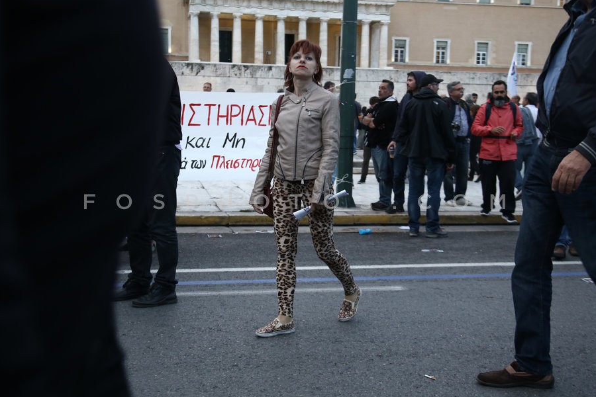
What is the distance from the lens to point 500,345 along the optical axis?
4.44 m

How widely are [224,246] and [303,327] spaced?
3286 mm

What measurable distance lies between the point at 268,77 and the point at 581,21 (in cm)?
3097

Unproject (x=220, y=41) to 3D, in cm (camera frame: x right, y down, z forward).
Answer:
(-749, -1514, 6900)

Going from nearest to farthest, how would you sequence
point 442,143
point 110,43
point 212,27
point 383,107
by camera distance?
point 110,43
point 442,143
point 383,107
point 212,27

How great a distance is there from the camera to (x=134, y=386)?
371cm

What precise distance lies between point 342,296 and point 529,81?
40.1 metres

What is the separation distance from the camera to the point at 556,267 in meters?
7.03

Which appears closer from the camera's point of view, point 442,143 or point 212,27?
point 442,143

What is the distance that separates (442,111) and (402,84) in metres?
28.9

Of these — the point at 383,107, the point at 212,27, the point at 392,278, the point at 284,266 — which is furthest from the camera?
the point at 212,27

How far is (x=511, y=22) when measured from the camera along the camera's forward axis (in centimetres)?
7124

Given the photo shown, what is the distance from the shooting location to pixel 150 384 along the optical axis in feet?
12.3

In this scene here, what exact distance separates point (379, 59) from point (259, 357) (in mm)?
66199

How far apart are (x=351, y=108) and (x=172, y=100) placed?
19.9 feet

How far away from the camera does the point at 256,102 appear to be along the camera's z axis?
35.3ft

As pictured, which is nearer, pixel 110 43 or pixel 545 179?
pixel 110 43

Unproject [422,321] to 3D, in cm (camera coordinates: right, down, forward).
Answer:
(85, 85, 491)

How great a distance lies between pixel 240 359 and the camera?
4138 mm

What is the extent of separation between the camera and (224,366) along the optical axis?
13.1 feet

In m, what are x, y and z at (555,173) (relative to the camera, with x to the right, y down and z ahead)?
(1.17, -0.12, 3.25)

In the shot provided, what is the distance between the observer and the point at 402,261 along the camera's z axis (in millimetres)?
7245

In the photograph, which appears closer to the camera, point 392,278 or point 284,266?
point 284,266
